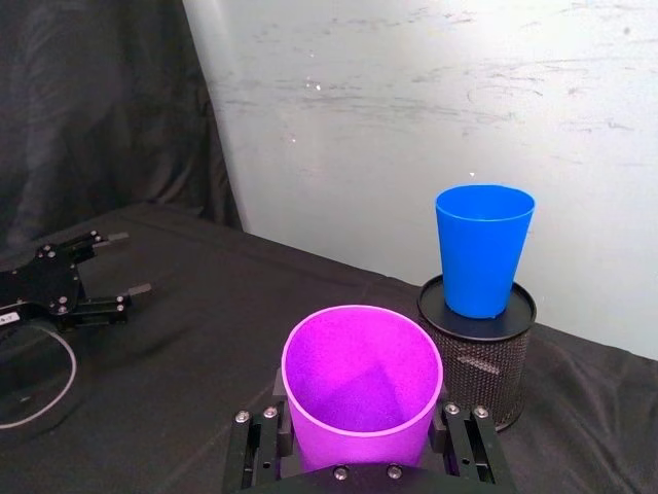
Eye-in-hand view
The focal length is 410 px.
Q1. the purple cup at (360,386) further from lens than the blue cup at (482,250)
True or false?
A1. false

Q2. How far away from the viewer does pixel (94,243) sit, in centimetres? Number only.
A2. 39.5

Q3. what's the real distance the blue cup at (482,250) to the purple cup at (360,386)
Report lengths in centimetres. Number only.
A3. 13.7

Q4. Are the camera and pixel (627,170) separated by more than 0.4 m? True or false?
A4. true

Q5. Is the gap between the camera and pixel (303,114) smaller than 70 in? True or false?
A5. true

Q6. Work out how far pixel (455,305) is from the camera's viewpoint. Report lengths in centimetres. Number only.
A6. 29.6

